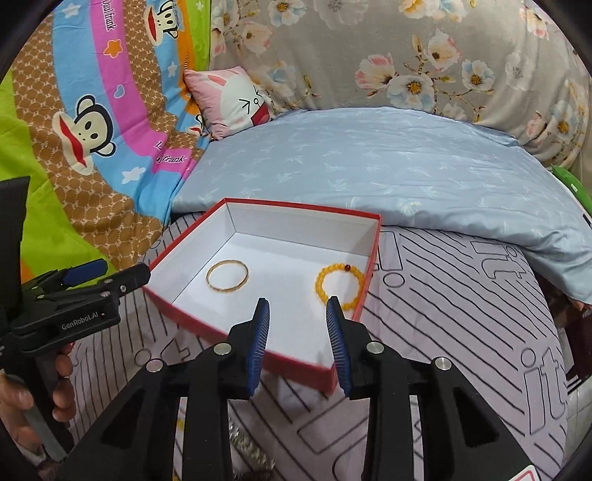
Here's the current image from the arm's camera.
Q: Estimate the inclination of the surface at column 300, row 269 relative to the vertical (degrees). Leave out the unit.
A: 88
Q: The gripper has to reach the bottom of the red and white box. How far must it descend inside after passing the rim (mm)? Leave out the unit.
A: 62
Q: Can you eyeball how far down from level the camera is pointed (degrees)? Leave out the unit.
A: 39
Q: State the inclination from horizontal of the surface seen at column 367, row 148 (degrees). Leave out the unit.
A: 1
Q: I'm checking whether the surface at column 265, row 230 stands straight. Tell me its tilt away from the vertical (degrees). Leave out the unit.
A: 3
